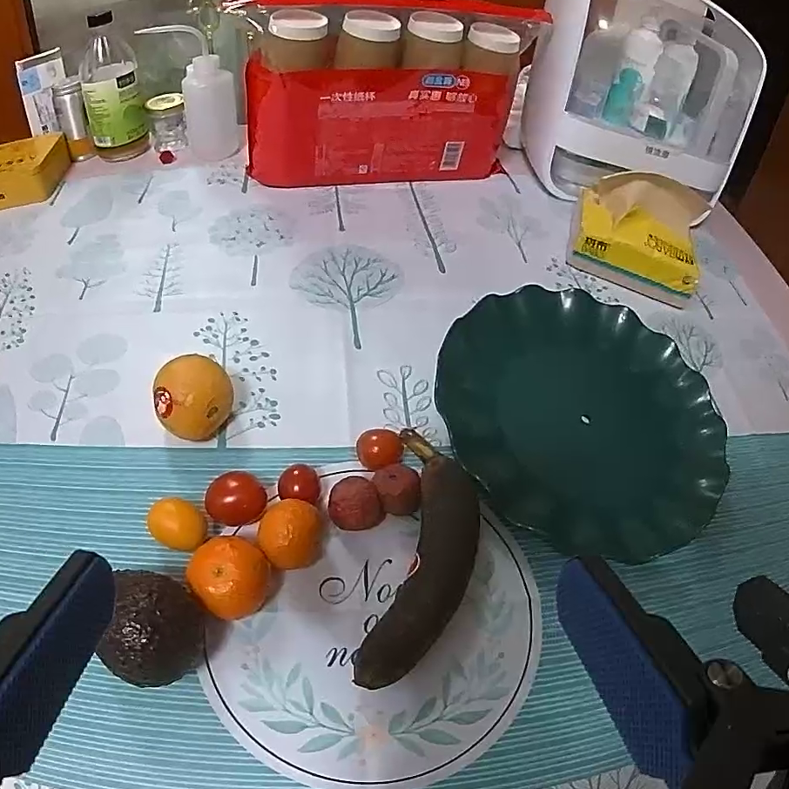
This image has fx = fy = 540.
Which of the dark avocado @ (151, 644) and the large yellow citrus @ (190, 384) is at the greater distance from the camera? The large yellow citrus
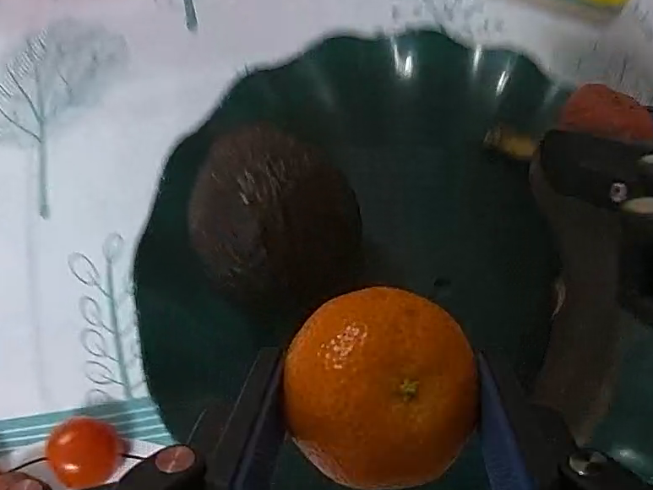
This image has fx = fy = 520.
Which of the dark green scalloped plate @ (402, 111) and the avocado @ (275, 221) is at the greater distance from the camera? The dark green scalloped plate
